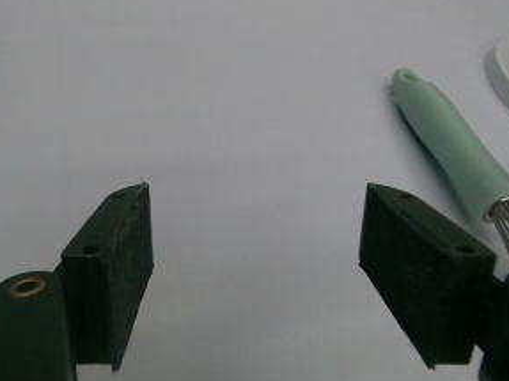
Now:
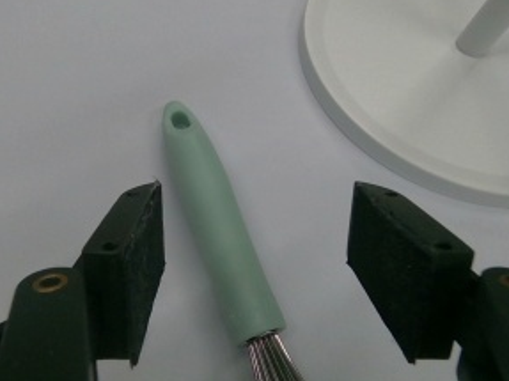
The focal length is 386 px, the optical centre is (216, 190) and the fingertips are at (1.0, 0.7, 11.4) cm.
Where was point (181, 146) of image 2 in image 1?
[417, 91]
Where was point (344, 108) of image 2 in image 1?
out of view
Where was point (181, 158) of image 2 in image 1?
[418, 98]
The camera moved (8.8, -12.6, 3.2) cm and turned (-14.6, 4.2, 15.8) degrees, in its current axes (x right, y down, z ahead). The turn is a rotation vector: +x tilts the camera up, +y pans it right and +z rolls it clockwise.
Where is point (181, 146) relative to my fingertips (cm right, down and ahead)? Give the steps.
In image 1: (417, 91)
Lens distortion: small
With the camera's turn undone = (417, 91) rotated by (14.6, -4.2, -15.8) degrees = (353, -72)
Disparity in y = -72 - 146 = -218 px
Pixels from centre = -72 - 190 = -262 px
Depth = (focal length · move down - pixels from centre · move ahead) / disparity = (386 · (-12.6) - (-262) · 3.2) / (-218) = (-4863.6 - (-838.4)) / (-218) = -4025.2 / (-218) = 18.5 cm
Right of the camera = (x - centre x) · depth / focal length = (181 - 216) · 18.5 / 386 = -1.7 cm
Down from the camera = (y - centre y) · depth / focal length = (146 - 190) · 18.5 / 386 = -2.1 cm
Offset = (right, down, depth) - fingertips = (-1.7, -2.1, 18.5) - (1.0, 0.7, 11.4) = (-2.7, -2.8, 7.1) cm
Between the fingers? no
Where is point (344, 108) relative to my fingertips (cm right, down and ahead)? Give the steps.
In image 1: out of view, so can't triangulate
Depth by eye ≈ 21.0 cm
Right of the camera = (x - centre x) · depth / focal length = (344 - 216) · 21.0 / 386 = 7.0 cm
Down from the camera = (y - centre y) · depth / focal length = (108 - 190) · 21.0 / 386 = -4.5 cm
Offset = (right, down, depth) - fingertips = (7.0, -4.5, 21.0) - (1.0, 0.7, 11.4) = (6.0, -5.2, 9.6) cm
Between the fingers? no
